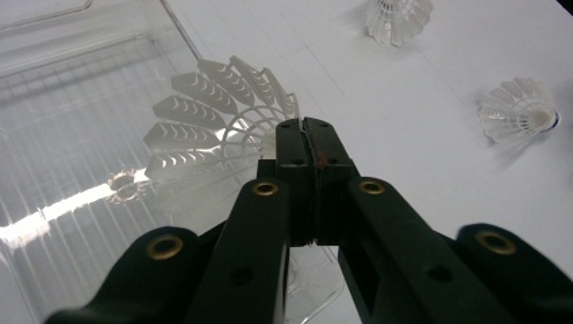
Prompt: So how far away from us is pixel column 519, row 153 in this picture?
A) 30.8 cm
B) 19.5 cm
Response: A

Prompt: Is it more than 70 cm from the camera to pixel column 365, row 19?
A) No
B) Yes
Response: A

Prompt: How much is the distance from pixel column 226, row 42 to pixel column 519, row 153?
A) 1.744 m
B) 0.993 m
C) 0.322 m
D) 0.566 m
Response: C

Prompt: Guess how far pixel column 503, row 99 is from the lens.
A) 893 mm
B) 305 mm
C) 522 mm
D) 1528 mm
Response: B

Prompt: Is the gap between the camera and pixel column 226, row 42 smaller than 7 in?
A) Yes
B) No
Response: B

